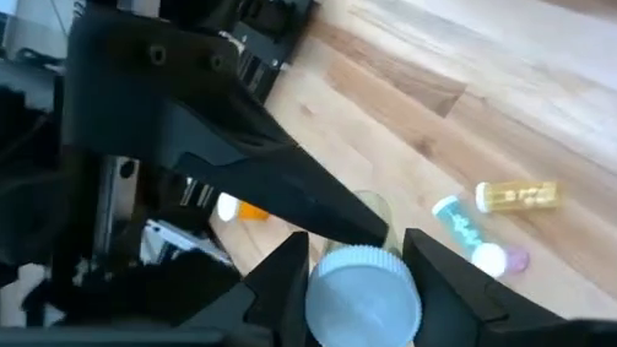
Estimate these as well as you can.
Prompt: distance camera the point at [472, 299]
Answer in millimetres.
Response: 67 millimetres

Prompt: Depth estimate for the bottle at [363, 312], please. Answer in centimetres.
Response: 8.3 centimetres

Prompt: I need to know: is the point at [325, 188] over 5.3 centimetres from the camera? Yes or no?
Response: yes

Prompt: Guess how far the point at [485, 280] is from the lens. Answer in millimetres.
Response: 74 millimetres

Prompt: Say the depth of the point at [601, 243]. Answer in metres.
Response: 0.302 metres

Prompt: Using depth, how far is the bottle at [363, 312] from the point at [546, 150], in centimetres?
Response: 32.3 centimetres

